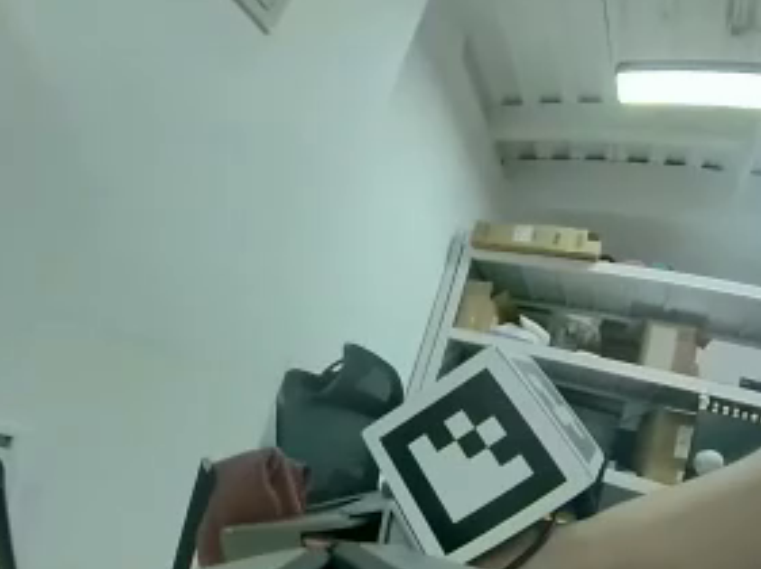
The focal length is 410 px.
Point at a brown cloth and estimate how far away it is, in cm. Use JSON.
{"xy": [264, 486], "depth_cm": 21.8}
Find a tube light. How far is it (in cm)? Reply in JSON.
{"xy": [643, 85], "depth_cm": 122.4}
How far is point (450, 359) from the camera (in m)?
2.008
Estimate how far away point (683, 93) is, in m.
1.156
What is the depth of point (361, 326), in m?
1.490
